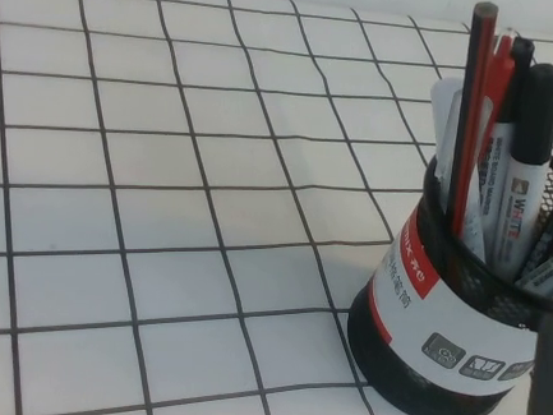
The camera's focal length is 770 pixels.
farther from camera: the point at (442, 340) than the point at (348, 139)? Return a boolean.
false

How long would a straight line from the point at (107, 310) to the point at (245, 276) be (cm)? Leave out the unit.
6.9

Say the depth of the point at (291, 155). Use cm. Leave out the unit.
44.8

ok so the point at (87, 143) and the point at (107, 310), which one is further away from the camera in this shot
point at (87, 143)

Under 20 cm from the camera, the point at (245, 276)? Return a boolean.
false

